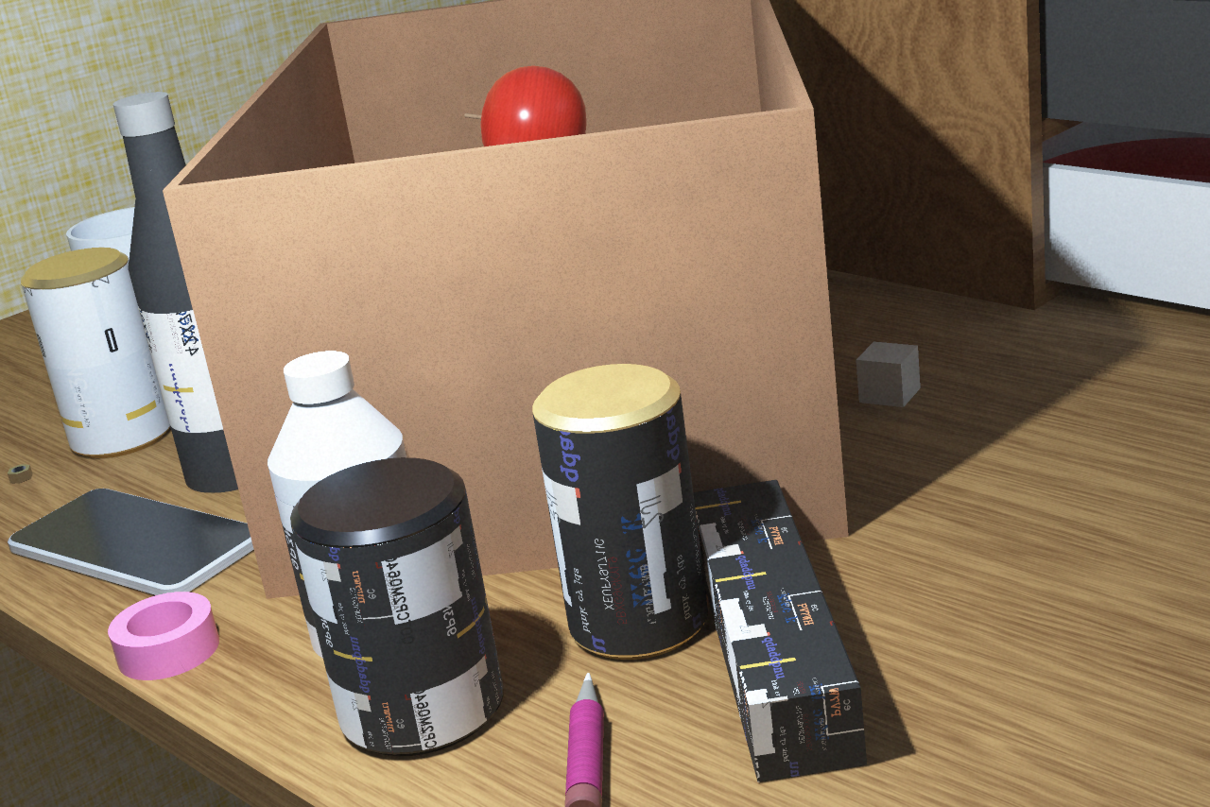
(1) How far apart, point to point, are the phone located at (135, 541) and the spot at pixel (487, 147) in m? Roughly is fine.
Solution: It comes to 0.32 m.
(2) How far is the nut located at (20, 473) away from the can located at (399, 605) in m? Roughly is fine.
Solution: Looks like 0.45 m.
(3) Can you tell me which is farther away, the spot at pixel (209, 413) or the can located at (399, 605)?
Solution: Farther: the spot at pixel (209, 413)
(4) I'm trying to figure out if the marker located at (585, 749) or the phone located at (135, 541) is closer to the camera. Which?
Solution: Looks like the marker.
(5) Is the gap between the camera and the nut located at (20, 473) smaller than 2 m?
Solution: yes
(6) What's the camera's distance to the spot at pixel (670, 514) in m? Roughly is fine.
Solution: Somewhere near 0.71 m.
